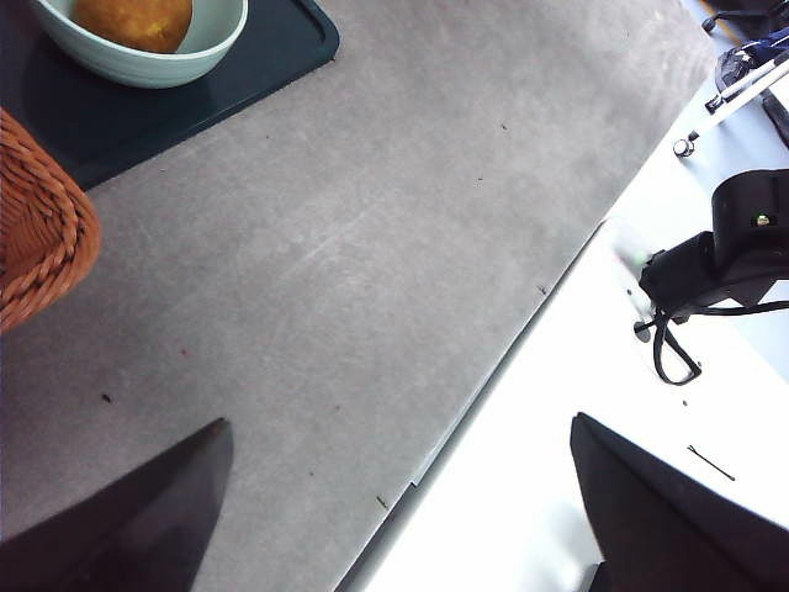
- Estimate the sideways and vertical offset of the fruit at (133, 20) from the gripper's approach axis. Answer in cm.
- 15.1 centimeters to the left and 10.5 centimeters up
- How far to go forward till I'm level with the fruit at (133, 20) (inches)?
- 9.4 inches
